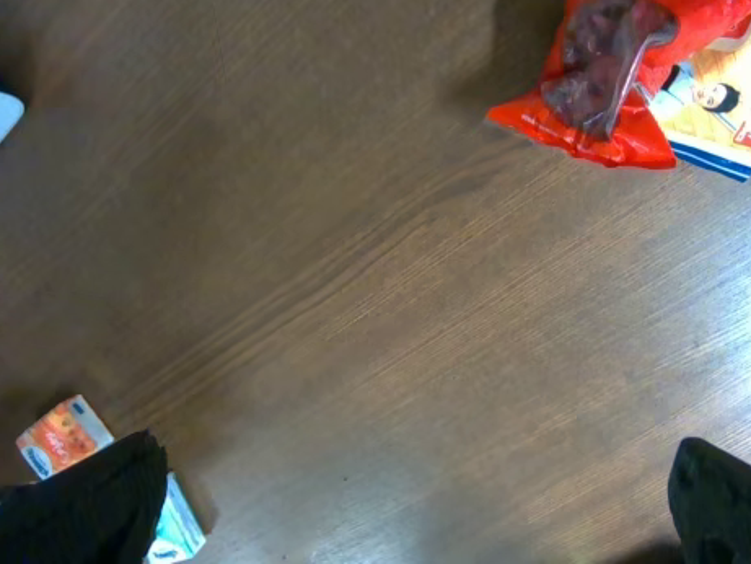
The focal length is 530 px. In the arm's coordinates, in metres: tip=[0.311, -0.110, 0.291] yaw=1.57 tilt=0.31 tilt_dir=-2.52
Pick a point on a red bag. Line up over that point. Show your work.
Red bag: at (642, 20)
Where the gripper would land: (494, 247)
Offset right in the image ≈ 0.073 m
Offset up in the image ≈ 0.128 m
Image right, in the arm's axes = (cos(yaw), sin(yaw)) = (cos(1.57), sin(1.57)) = (0.001, 1.000)
Image up, in the arm's axes = (-sin(yaw), cos(yaw)) = (-1.000, 0.001)
Move = offset right * image right + offset up * image up = 0.073 * (0.001, 1.000) + 0.128 * (-1.000, 0.001) = (-0.128, 0.073) m
Target = tip + move = (0.311, -0.110) + (-0.128, 0.073) = (0.183, -0.037) m
Distance to move = sqrt((-0.128)^2 + 0.073^2) = 0.147 m
Already lined up (within 0.02 m)? 0.147 >= 0.02, so no
